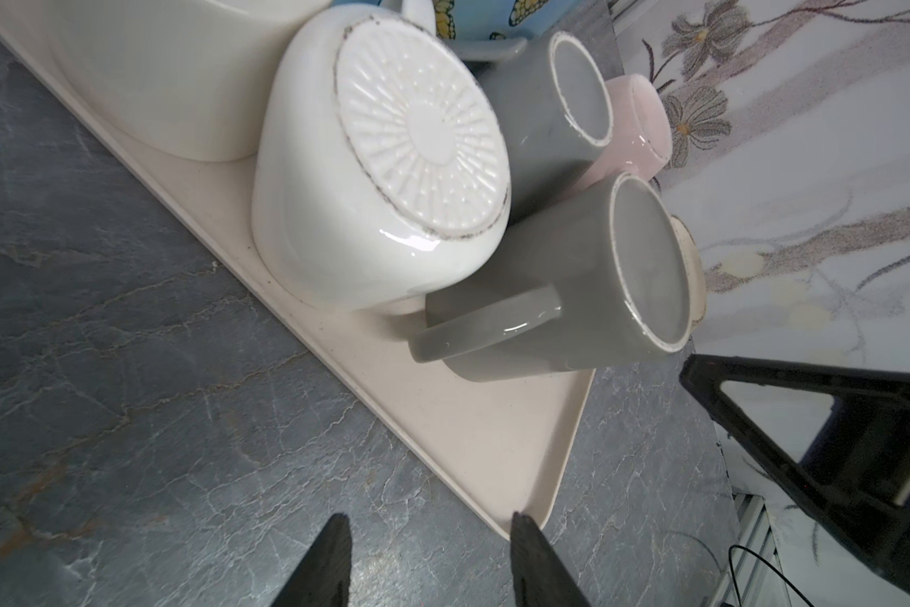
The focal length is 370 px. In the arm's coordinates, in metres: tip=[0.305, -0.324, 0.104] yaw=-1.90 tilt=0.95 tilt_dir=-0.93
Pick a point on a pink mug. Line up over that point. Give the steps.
Pink mug: pixel (637, 153)
Spot straight below the gripper: (306, 487)
Gap right in the picture ≈ 0.134 m
Gap up in the picture ≈ 0.162 m
Picture right, in the arm's axes = (cos(yaw), sin(yaw)) = (cos(-1.90), sin(-1.90)) = (-0.323, -0.946)
Picture up, in the arm's axes = (-sin(yaw), cos(yaw)) = (0.946, -0.323)
Move = gap right × picture right + gap up × picture up = 0.134 × (-0.323, -0.946) + 0.162 × (0.946, -0.323) = (0.110, -0.179) m
New position = tip + move = (0.305, -0.324) + (0.110, -0.179) = (0.415, -0.503) m
Distance to move = √(0.110² + (-0.179)²) = 0.210 m
Lined up before the move (within 0.02 m)? 0.210 ≥ 0.02, so no
